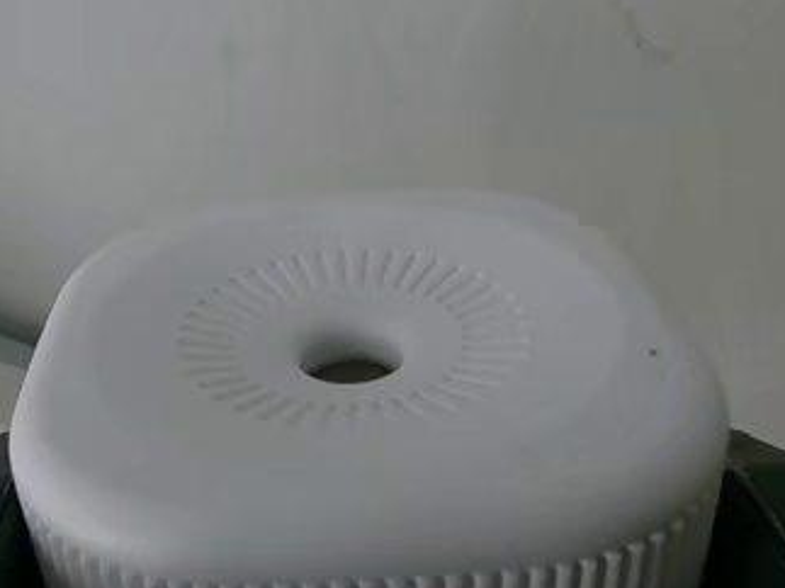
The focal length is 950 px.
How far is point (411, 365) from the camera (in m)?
0.079
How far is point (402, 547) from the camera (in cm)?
6.3
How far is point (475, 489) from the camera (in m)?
0.064
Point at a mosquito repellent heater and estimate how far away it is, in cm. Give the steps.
Location: (360, 416)
Endpoints: (37, 553), (707, 540)
Size in the image = sqrt((707 - 37)**2 + (553 - 540)**2) = 670 px
Physical size ~ 5.0 cm
Distance from the camera = focal length * physical size / size in the image = 950 * 5.0 / 670 = 7.1 cm
